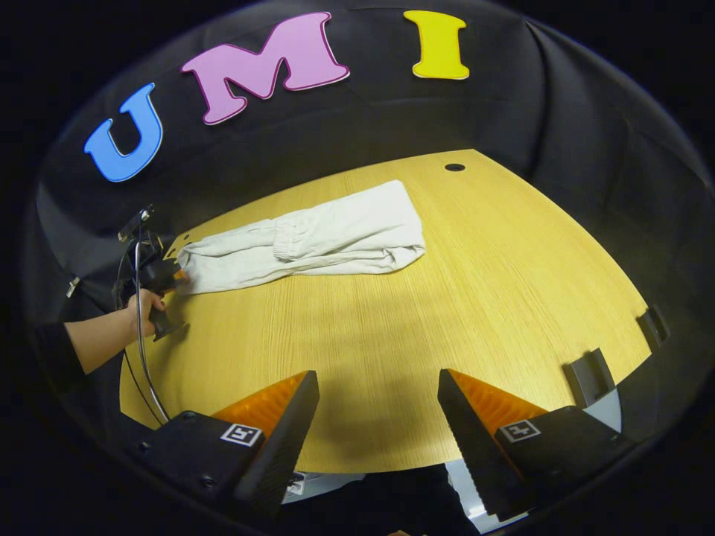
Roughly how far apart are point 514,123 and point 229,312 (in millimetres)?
936

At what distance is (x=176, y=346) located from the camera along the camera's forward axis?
0.375 m

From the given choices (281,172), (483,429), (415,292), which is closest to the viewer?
(483,429)

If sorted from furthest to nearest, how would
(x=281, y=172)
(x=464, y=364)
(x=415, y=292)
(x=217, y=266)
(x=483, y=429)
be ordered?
1. (x=281, y=172)
2. (x=217, y=266)
3. (x=415, y=292)
4. (x=464, y=364)
5. (x=483, y=429)

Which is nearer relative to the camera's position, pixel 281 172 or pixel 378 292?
pixel 378 292

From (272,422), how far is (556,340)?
313mm

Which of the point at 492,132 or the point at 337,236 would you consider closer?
the point at 337,236

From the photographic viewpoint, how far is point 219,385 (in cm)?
29.3

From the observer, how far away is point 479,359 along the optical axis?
0.762ft

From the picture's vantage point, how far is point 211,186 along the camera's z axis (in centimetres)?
61.5

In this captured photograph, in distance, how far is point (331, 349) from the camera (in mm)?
298

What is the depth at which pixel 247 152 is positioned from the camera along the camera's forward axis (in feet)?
1.789

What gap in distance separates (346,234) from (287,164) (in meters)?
0.398

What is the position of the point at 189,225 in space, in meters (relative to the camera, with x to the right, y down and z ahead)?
(-0.635, -0.186, 0.726)

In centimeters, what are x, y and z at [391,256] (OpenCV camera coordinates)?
(5.5, -2.1, 38.3)

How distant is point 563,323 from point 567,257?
13.8 centimetres

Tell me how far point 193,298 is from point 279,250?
27.7 centimetres

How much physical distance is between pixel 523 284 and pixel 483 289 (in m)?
0.064

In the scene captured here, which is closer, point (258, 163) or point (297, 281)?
point (297, 281)

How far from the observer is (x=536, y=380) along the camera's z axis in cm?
18.7

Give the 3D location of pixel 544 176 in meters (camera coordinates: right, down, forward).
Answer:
(0.597, -0.343, 0.540)

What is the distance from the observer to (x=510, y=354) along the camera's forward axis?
222mm

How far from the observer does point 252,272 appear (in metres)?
0.449
